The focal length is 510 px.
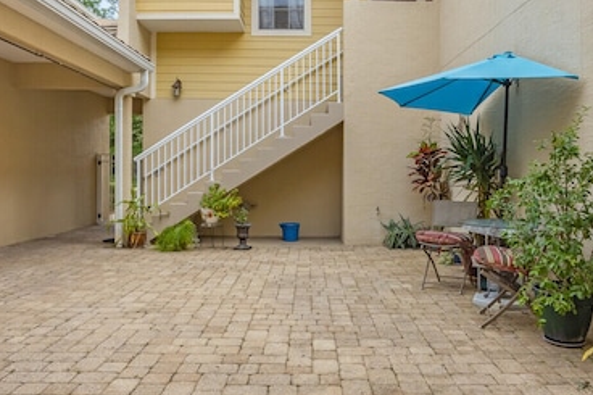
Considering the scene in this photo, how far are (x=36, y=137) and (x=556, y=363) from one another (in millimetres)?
8717

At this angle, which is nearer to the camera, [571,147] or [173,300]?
[571,147]

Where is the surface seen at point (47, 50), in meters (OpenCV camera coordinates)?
(-2.81, -1.66, 5.75)

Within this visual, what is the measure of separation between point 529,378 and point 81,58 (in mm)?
6095

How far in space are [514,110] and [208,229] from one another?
5.53 meters

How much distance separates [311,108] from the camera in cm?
808

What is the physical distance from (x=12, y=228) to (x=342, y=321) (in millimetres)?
6529

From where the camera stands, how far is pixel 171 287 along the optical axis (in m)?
5.28

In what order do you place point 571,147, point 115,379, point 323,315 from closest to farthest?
point 115,379 < point 571,147 < point 323,315

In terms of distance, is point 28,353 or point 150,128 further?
point 150,128

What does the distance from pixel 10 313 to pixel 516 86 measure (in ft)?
17.4

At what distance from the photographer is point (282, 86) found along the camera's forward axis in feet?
26.1

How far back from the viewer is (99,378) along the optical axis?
302 centimetres

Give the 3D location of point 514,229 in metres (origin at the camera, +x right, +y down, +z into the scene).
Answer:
(1.58, 0.23, 3.70)

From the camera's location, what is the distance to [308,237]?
9.23 m

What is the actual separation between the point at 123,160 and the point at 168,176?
718mm

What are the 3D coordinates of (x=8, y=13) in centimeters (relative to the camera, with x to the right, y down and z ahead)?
(-280, -179, 495)

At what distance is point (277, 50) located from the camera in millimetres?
9465

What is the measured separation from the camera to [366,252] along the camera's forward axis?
24.5 feet

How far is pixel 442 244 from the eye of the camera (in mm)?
5069

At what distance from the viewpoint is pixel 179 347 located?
354cm

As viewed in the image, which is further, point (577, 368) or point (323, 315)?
point (323, 315)

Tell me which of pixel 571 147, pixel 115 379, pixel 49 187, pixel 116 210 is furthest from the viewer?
pixel 49 187
